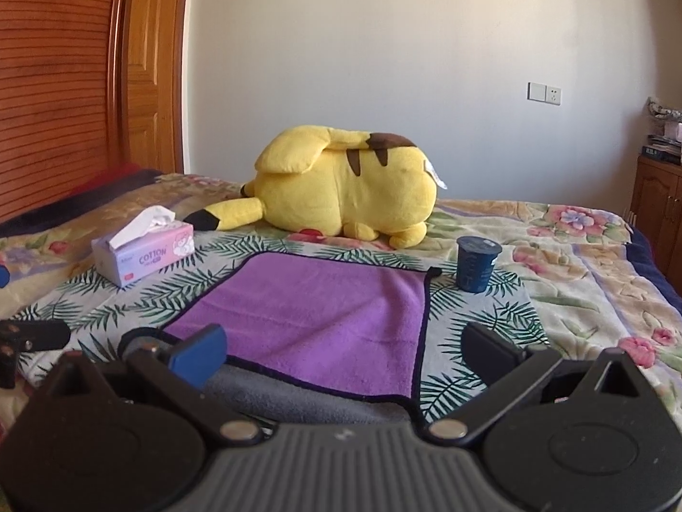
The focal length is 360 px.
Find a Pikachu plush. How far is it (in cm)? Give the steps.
Position in the image: (334, 182)
Opposite edges: (312, 228), (322, 126)
Size in pixels = √((322 − 312)² + (228 − 126)²) = 102 px
Real size ≈ 20.7 cm
Depth = focal length × real size ÷ size in pixels = 360 × 20.7 ÷ 102 = 73.1 cm
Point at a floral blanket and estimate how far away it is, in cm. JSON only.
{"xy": [592, 303], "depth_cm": 46.2}
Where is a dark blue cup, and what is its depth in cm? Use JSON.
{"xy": [478, 253], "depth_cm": 44.7}
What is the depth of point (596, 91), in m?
1.236
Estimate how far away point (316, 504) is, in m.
0.040
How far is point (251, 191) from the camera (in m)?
0.871
